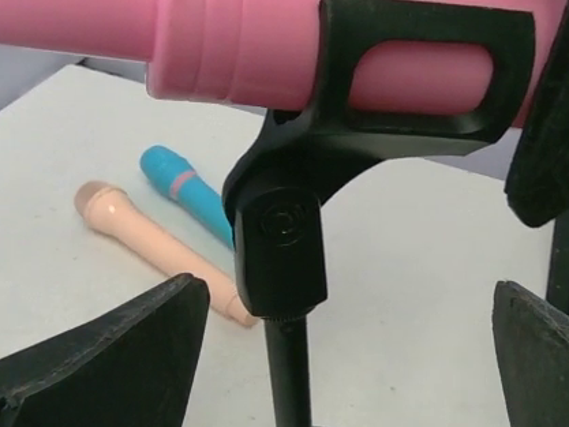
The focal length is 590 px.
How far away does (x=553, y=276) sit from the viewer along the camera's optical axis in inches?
23.78

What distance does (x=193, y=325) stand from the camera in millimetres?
144

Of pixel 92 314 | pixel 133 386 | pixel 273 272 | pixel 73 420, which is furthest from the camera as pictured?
pixel 92 314

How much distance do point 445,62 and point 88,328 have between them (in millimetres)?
82

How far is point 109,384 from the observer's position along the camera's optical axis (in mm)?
100

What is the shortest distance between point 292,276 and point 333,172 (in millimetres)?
26

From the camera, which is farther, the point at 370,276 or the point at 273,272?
the point at 370,276

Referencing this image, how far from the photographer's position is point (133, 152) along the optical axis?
2.449 ft

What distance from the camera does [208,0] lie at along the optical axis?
0.321 feet

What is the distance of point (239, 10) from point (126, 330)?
58 millimetres

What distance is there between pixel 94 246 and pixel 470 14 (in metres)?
0.576

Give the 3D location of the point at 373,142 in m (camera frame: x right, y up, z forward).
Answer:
(0.018, 0.014, 0.117)

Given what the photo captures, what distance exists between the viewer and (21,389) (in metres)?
0.081

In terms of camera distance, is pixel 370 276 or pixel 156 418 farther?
pixel 370 276

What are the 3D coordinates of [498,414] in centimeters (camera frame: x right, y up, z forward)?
(18.6, -17.4, 48.9)

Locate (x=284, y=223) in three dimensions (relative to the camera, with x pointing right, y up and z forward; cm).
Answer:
(0.0, -0.2, 13.0)

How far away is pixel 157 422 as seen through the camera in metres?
0.122

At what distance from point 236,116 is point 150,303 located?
70.1 cm

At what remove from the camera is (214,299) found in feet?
1.835

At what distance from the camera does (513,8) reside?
11.2 centimetres

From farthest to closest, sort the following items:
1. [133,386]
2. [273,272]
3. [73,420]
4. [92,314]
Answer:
1. [92,314]
2. [273,272]
3. [133,386]
4. [73,420]

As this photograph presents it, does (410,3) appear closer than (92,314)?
Yes

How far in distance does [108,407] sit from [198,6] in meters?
0.066
